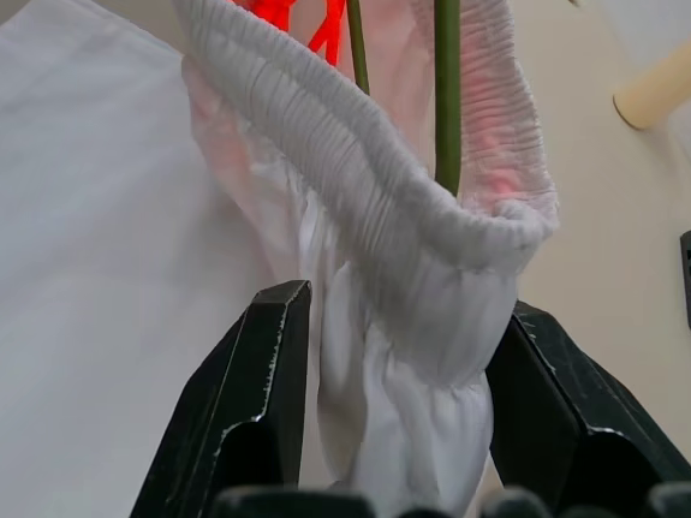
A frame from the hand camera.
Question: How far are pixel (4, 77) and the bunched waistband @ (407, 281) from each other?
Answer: 246 mm

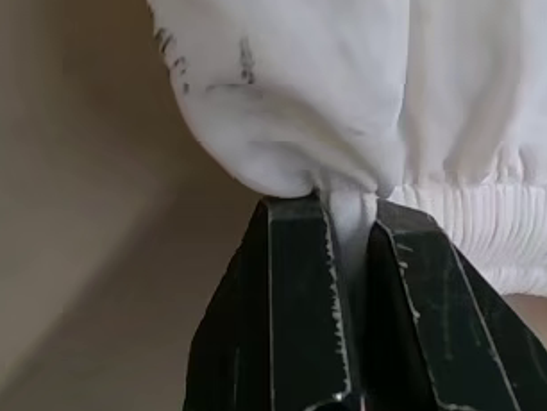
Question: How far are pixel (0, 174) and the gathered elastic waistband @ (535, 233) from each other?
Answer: 89 mm

